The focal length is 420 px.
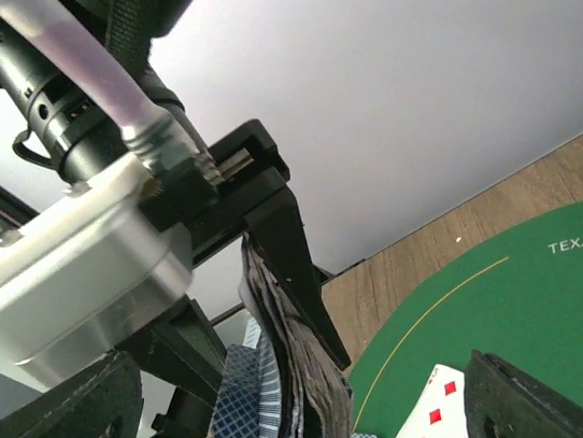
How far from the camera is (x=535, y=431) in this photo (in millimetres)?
66

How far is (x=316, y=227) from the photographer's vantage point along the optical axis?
0.64m

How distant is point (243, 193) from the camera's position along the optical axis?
15.3cm

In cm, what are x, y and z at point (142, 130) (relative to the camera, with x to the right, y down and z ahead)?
(-3.3, -2.0, 9.4)

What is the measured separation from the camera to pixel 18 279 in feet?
0.29

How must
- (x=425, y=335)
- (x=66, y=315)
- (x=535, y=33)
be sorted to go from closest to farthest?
(x=66, y=315), (x=425, y=335), (x=535, y=33)

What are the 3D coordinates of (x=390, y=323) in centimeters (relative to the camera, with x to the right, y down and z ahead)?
(10.8, 11.3, 45.2)

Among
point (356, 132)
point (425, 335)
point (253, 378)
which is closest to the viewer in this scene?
point (253, 378)

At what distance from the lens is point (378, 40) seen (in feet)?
1.55

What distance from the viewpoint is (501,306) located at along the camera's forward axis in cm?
36.9

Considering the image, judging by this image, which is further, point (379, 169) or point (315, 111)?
point (379, 169)

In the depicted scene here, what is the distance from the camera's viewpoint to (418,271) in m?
0.48

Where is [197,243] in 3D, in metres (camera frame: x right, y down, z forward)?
(-0.034, 0.009, 0.151)

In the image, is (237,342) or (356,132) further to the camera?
(237,342)

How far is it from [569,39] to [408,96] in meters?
0.18

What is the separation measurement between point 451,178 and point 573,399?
334mm

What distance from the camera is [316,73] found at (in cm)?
50.2

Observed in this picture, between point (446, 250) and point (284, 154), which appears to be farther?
point (284, 154)

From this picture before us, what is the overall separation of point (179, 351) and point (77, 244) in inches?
3.39

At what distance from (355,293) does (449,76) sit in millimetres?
284

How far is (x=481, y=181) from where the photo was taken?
0.56 metres

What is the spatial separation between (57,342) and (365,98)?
0.48 metres

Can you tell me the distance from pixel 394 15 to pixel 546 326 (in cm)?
34.4
